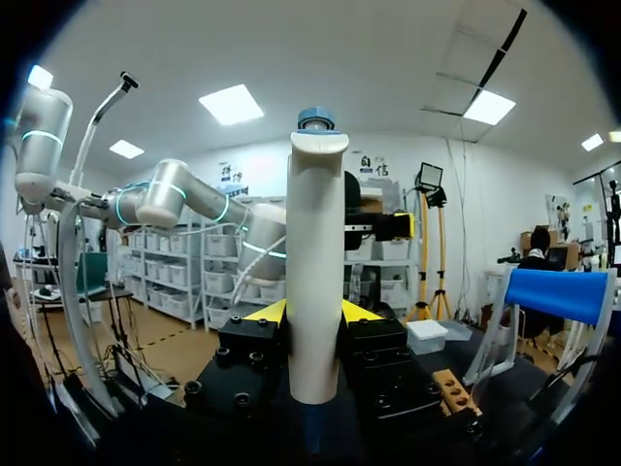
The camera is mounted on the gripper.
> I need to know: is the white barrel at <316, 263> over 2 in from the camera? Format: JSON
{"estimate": true}
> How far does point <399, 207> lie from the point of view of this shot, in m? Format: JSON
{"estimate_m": 2.317}
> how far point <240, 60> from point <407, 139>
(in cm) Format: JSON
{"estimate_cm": 226.8}
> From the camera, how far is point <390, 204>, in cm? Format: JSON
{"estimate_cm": 234.1}
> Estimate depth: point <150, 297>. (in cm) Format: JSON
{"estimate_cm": 224.4}
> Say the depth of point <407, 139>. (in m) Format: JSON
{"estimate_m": 2.438}
